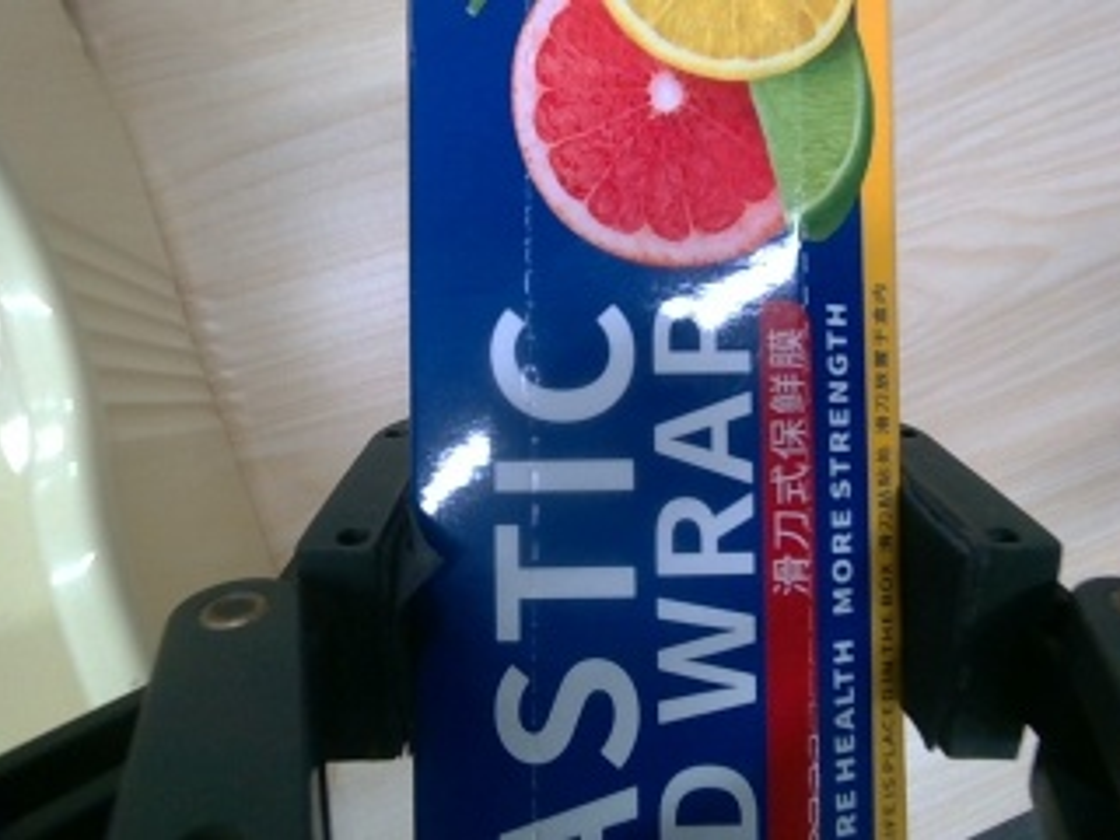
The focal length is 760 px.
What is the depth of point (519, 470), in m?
0.081
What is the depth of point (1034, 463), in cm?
33.4
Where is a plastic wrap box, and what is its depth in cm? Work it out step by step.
Pixel: (652, 456)
Endpoints: (414, 422), (897, 417)
Span in the image = √((897 - 414)² + (422 - 417)²) = 483 px
Physical span ≈ 5.3 cm
Depth = focal length × physical span / span in the image = 760 × 5.3 / 483 = 8.3 cm
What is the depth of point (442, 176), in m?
0.082
